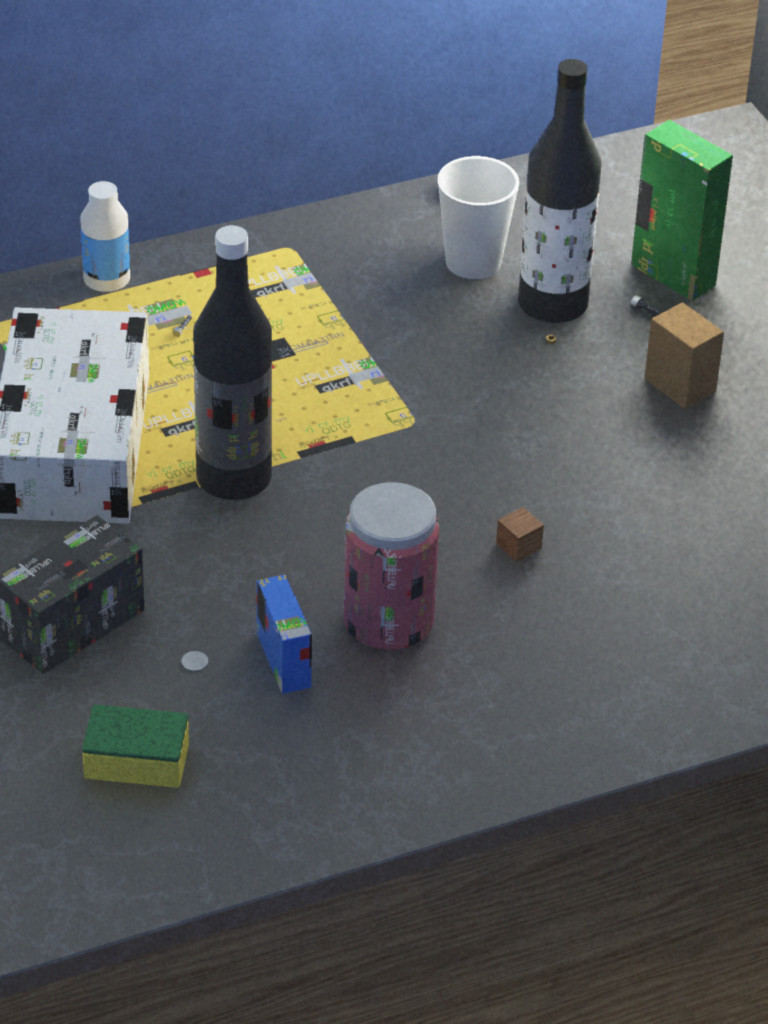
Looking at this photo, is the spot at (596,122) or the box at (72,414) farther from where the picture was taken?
the spot at (596,122)
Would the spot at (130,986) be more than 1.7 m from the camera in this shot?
yes
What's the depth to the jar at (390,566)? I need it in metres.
2.72 m
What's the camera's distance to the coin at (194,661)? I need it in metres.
2.78 m
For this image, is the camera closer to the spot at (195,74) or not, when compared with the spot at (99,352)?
no
